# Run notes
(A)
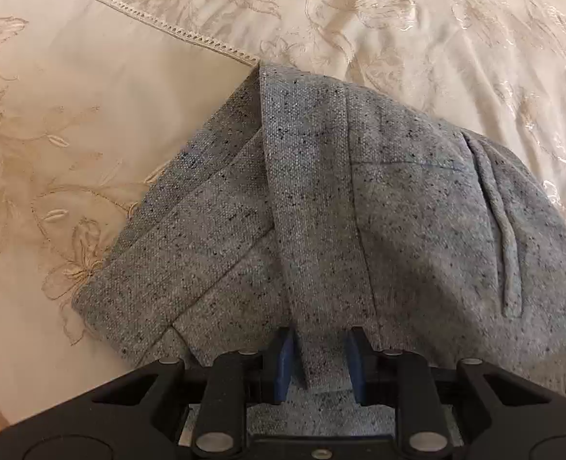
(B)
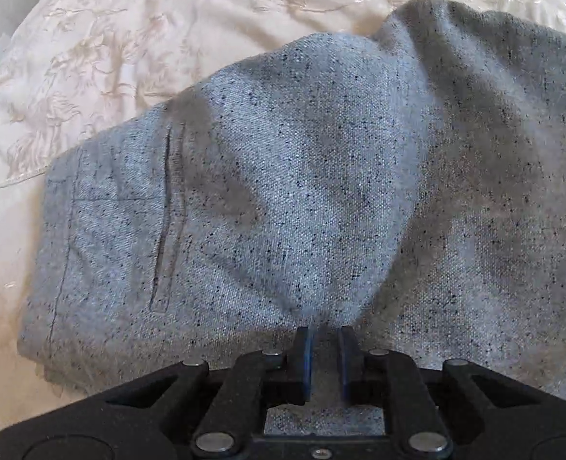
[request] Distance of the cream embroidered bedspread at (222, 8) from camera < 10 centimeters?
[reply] no
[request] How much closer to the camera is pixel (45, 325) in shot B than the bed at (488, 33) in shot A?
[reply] 3.8 centimeters
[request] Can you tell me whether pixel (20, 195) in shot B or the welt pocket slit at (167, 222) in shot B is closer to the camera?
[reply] the welt pocket slit at (167, 222) in shot B
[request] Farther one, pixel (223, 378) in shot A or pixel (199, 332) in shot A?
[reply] pixel (199, 332) in shot A
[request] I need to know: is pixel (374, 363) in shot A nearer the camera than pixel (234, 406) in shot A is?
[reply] no
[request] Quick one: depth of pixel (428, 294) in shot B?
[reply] 13.4 centimeters
